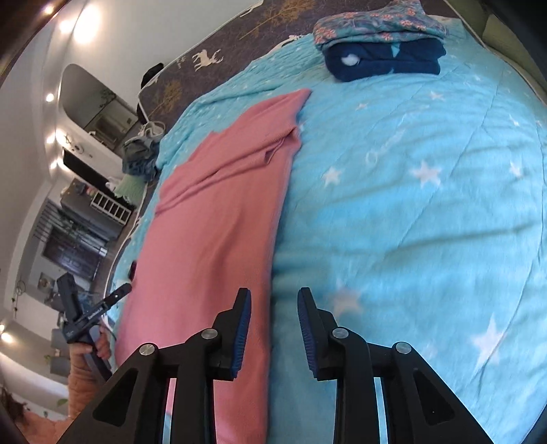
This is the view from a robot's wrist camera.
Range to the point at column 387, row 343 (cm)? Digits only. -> 9.3
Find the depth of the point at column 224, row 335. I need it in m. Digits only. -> 0.076
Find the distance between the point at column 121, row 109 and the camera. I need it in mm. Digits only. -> 2438
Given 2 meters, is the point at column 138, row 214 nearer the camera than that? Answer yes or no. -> yes
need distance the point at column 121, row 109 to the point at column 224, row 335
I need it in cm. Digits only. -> 429.8
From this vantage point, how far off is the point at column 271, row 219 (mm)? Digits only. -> 173
